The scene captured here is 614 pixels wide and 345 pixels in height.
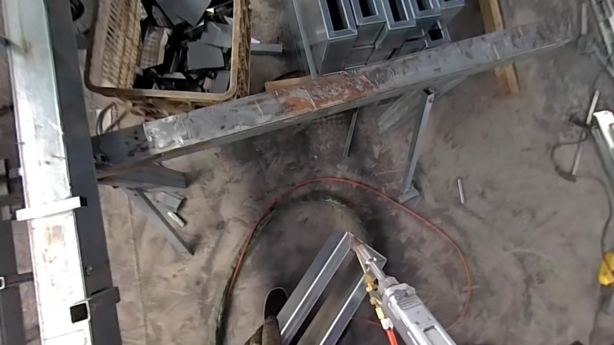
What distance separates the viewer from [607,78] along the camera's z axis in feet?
4.646

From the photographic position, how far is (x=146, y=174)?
2.990ft

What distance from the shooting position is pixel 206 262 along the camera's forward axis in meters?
1.196

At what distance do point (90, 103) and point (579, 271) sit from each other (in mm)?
2503

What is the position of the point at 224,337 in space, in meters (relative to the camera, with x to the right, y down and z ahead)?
(-0.355, 0.707, 1.151)

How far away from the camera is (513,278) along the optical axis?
129.9cm

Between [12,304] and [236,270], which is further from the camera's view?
[236,270]

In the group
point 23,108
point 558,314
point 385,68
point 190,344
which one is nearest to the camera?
point 23,108

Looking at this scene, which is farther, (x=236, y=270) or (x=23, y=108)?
(x=236, y=270)

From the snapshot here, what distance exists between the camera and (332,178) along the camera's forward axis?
1300mm

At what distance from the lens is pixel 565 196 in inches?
54.46

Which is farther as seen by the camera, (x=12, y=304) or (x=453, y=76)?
(x=453, y=76)

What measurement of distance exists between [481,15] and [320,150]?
1.112m

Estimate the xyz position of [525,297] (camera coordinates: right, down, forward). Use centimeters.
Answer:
(105.0, 60.0, 128.9)

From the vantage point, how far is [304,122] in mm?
1306

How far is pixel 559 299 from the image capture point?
1309mm

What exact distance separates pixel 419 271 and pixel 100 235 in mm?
1238

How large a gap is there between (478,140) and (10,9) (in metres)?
1.705

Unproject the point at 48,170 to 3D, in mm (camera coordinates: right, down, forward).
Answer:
(-484, -4, 503)

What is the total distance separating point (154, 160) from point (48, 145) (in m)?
0.183

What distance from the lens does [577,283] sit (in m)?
1.331

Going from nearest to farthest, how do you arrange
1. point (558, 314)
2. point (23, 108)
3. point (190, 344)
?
point (23, 108) < point (190, 344) < point (558, 314)

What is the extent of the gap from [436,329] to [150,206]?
0.985m
